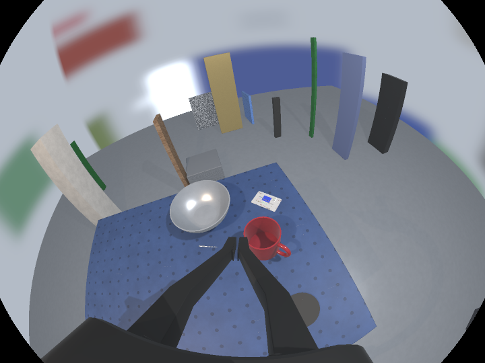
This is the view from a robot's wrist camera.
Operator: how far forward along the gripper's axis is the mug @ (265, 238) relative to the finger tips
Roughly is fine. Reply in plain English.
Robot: The remaining forward travel before the fingers are even with the mug @ (265, 238) is 28cm.
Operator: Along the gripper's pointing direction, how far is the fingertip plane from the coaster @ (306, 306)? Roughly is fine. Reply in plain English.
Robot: In the pointing direction, the distance still to close between the jaws and the coaster @ (306, 306) is 13cm.
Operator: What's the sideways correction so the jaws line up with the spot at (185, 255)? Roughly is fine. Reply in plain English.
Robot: In the left-right direction, the spot at (185, 255) is displaced from the claw by 17cm left.
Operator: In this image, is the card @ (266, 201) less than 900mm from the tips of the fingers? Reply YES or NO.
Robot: YES.
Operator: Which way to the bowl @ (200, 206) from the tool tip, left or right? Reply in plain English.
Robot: With the gripper as reference, the bowl @ (200, 206) sits to the left.
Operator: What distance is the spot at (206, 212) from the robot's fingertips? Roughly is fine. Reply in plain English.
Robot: The spot at (206, 212) sits 39cm from the gripper's fingertips.
